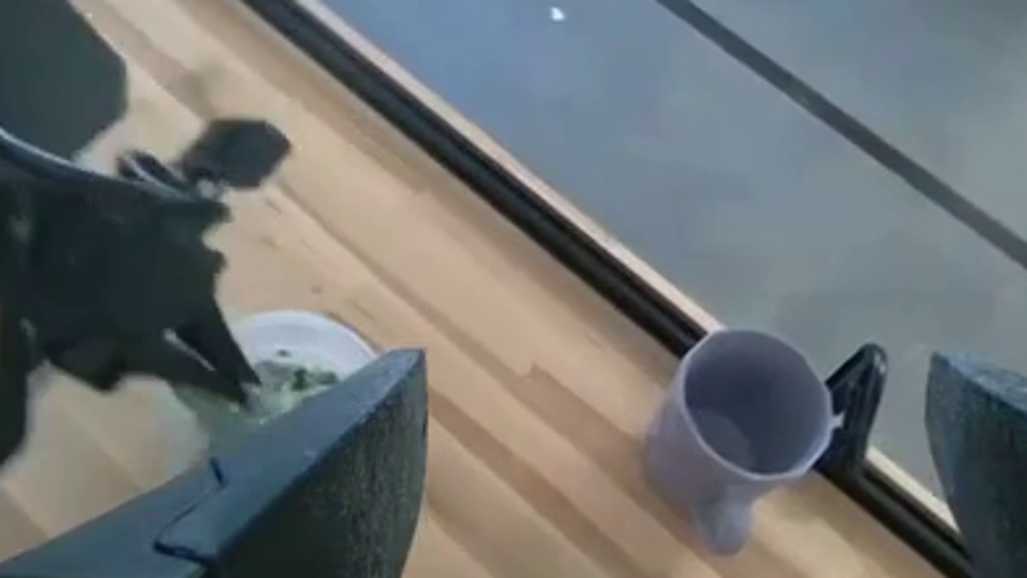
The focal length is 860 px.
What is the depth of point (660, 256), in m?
1.664
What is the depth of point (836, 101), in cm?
205.6
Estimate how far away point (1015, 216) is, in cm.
197.9
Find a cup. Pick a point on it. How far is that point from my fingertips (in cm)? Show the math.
Where the fingertips would meet: at (694, 382), depth ~ 10.9 cm
Cup: at (744, 421), depth ~ 51.1 cm
Forward = object depth - fingertip depth = 51.1 - 10.9 = 40.2 cm
Right of the fingertips ~ 6.9 cm
Down from the fingertips ~ 9.2 cm
Straight-line distance = sqrt(forward**2 + right**2 + down**2) = sqrt(40.2**2 + 6.9**2 + 9.2**2) = 41.8 cm
